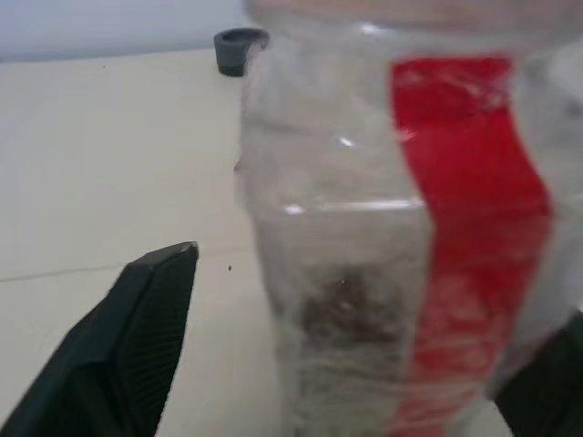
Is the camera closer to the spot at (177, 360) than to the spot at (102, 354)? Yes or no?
no
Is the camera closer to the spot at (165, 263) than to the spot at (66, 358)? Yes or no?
no
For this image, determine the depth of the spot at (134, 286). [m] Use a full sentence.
The estimated depth of the spot at (134, 286) from the camera is 0.070 meters.
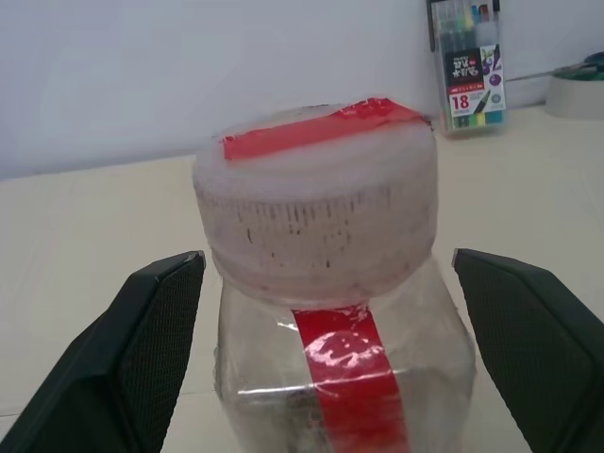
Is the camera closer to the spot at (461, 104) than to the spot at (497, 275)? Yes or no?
no
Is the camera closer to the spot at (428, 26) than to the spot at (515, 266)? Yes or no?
no
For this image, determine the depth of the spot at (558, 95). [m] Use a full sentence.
The estimated depth of the spot at (558, 95) from the camera is 0.501 meters.
